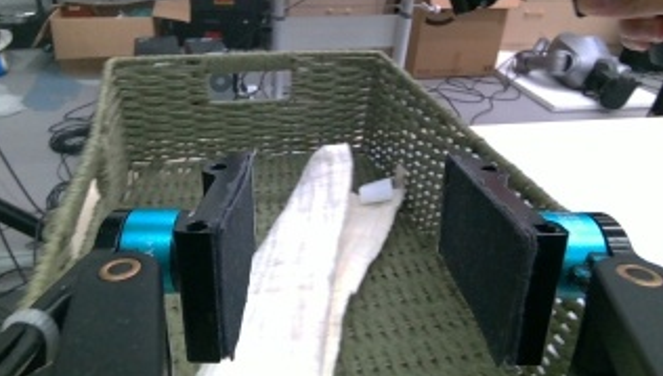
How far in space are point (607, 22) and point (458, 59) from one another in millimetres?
1201

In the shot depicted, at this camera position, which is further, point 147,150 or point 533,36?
point 533,36

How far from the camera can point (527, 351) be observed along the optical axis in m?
0.079

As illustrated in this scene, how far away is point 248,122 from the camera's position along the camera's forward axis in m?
0.460

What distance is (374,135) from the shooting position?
47.6cm

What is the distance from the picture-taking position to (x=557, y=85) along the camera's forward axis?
2542 mm

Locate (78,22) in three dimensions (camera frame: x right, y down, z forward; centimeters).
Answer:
(-127.8, -83.7, 218.4)

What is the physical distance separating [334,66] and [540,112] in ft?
7.094

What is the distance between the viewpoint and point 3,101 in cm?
199.1

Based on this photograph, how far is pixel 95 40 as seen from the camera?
2.240m

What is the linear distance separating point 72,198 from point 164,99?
0.719 ft

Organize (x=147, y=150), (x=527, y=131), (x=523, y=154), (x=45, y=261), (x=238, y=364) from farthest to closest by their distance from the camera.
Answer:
1. (x=527, y=131)
2. (x=523, y=154)
3. (x=147, y=150)
4. (x=238, y=364)
5. (x=45, y=261)

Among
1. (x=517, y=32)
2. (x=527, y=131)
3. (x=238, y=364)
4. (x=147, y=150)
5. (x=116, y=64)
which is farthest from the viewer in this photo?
(x=517, y=32)

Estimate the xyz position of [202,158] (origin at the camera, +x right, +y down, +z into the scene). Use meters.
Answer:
(-0.134, -0.031, 0.466)

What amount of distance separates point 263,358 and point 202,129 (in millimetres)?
262

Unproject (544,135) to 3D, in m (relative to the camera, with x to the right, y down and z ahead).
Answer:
(0.275, -0.069, 0.604)

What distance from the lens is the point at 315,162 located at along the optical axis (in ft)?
1.361

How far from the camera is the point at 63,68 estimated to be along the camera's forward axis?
7.726 ft

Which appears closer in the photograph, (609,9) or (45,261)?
(45,261)

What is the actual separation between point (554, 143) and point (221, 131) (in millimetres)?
414

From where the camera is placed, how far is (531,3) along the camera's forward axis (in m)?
2.823

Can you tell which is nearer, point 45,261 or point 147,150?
point 45,261

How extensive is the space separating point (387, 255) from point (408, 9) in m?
1.847
